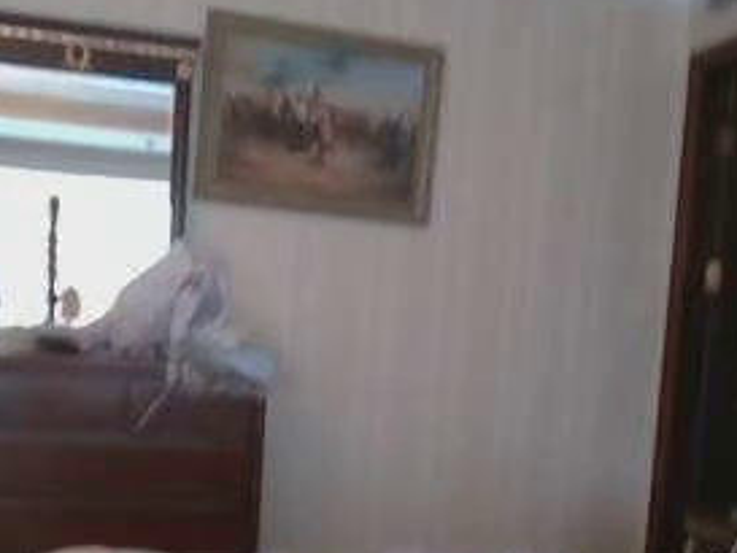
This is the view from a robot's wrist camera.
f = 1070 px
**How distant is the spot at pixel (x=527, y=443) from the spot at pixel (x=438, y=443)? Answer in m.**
0.34

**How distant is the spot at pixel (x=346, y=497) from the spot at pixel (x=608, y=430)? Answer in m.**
1.03

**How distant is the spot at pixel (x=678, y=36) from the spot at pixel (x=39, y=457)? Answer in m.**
2.70

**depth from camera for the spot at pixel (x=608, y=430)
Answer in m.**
3.90

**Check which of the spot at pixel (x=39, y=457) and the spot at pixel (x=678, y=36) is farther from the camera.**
spot at pixel (x=678, y=36)

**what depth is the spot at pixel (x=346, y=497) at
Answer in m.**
3.65

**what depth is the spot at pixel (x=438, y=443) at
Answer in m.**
3.74

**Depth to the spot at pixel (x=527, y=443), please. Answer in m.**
3.82

